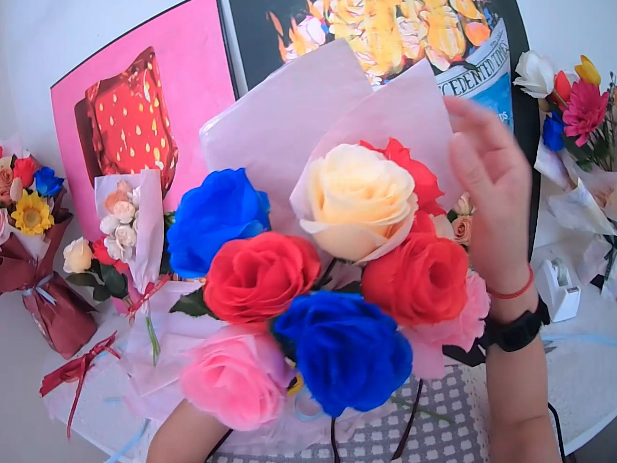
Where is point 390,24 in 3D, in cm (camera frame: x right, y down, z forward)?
(11.9, -27.8, 30.8)

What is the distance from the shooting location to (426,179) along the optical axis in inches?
6.40

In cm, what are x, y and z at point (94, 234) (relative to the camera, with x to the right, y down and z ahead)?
(-43.2, 1.4, 46.8)

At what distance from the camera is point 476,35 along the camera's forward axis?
0.294 meters

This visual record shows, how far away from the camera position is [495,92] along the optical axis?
32.7 centimetres

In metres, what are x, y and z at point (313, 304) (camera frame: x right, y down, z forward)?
(0.002, 0.030, 0.117)

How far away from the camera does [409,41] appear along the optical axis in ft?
1.039

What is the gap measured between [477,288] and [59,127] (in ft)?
2.317

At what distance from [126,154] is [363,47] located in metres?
0.422

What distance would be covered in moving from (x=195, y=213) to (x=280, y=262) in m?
0.052

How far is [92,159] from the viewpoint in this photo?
42.5 cm

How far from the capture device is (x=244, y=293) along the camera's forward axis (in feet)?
0.433

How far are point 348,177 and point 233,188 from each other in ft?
0.191

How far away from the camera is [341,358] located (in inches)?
4.32

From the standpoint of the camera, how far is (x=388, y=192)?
5.09 inches

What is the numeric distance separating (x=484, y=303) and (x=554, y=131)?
0.345 meters

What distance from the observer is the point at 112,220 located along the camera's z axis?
37.8 centimetres
